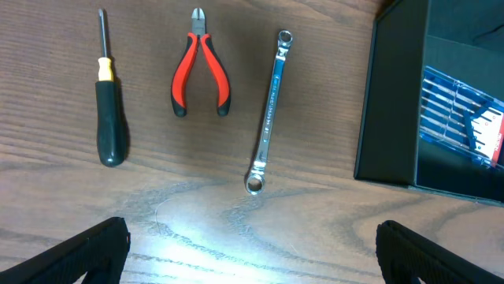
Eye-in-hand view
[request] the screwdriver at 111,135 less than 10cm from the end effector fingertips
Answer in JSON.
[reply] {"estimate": false}
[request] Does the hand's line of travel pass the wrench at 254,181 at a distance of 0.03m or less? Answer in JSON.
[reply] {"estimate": false}
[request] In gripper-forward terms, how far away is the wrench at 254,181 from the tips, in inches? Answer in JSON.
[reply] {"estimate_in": 5.4}
